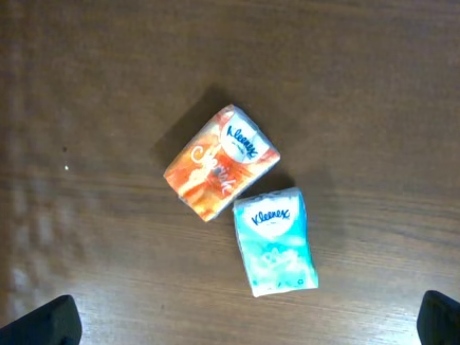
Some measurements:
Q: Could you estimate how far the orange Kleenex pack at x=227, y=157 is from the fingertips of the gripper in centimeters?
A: 16.9
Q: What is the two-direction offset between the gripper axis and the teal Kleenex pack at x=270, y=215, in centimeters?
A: right: 1.4 and down: 5.4
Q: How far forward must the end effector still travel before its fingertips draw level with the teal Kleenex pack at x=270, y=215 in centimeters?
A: 14.8
